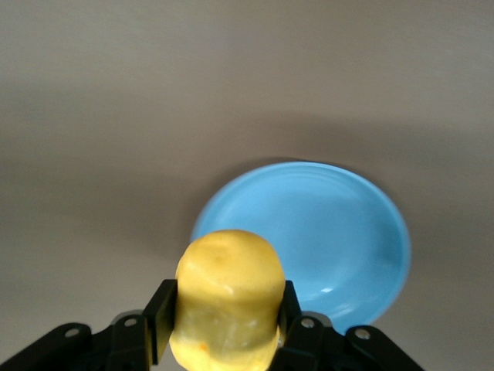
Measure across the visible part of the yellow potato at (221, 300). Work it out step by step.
Actual size ≈ 5.1 cm
Endpoints: (176, 300), (282, 300)
Size in the image = 282 − 176 = 106 px
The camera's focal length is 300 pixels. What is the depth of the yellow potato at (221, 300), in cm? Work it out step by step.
Depth = focal length × actual size ÷ size in the image = 300 × 5.1 ÷ 106 = 14.4 cm
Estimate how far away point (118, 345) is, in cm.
10.1
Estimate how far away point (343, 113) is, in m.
0.251
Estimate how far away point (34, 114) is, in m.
0.273
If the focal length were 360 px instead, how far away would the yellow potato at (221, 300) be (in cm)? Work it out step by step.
Depth = focal length × actual size ÷ size in the image = 360 × 5.1 ÷ 106 = 17.3 cm
